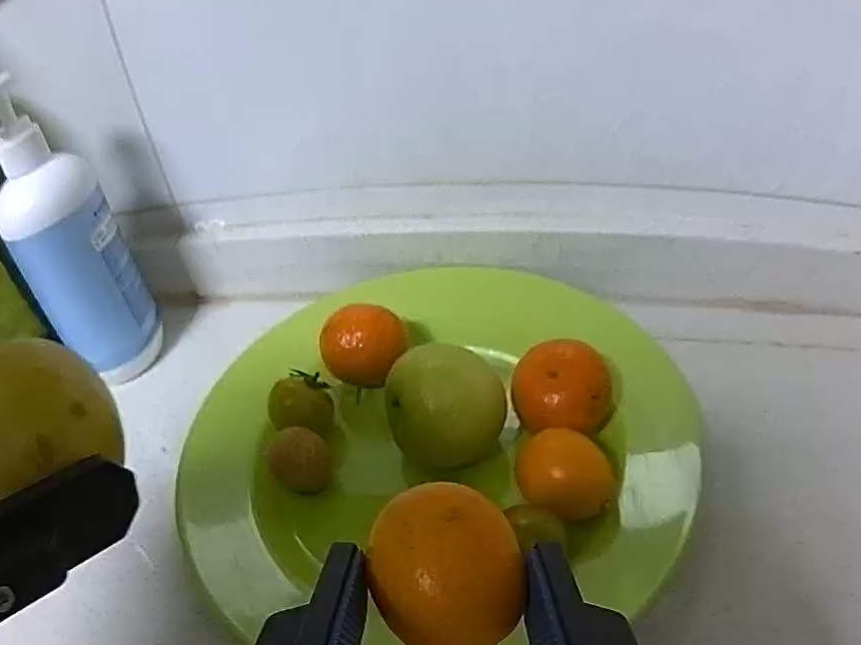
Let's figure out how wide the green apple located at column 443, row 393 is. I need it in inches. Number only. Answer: 1.8
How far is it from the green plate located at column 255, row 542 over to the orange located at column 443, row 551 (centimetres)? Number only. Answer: 14.8
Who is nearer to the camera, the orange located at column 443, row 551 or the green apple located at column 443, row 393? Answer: orange
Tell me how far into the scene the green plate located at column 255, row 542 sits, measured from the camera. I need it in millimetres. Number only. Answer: 234
